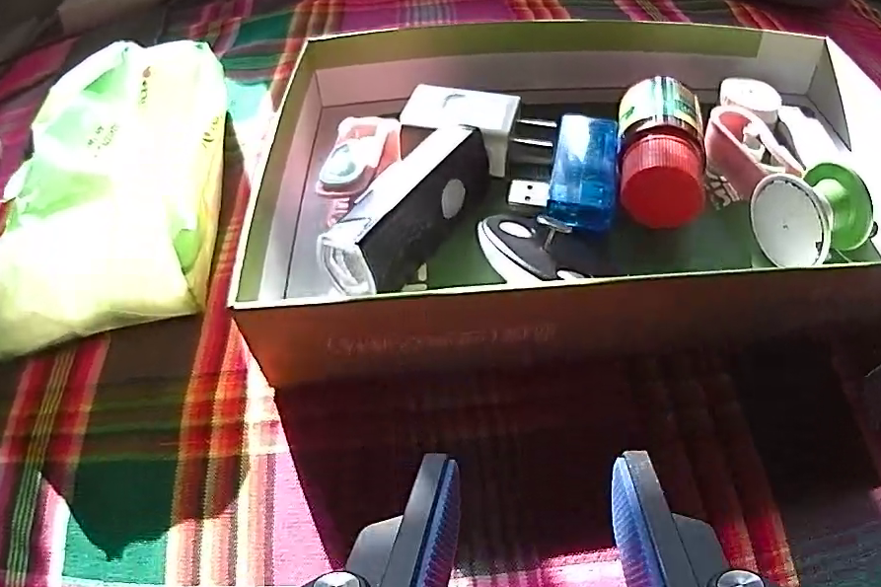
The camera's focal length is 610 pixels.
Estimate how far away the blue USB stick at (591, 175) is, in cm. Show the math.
Physical span ≈ 2.2 cm
Edge pixels: (552, 168), (618, 181)
Span in pixels = √((618 - 552)² + (181 - 168)²) = 67 px
Distance = focal length · physical span / span in pixels = 610 · 2.2 / 67 = 20.0 cm
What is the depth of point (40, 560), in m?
0.120
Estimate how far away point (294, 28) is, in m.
0.304
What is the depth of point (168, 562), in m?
0.128
